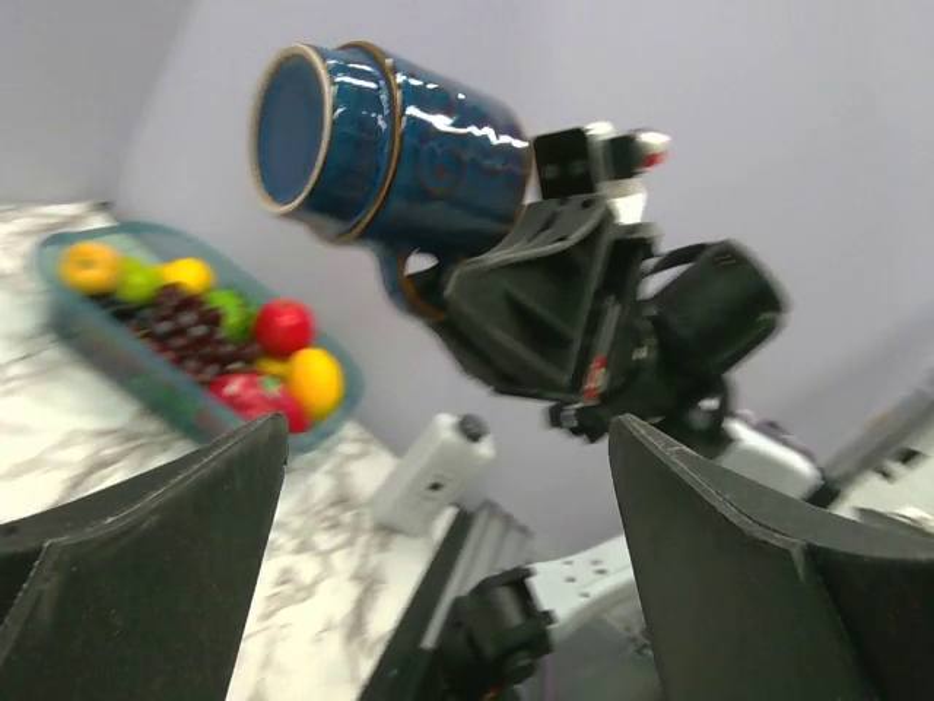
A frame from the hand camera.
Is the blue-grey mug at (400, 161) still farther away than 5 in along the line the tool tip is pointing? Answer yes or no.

no

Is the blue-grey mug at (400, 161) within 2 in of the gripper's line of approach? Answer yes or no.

yes

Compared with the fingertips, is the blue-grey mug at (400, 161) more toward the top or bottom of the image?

top

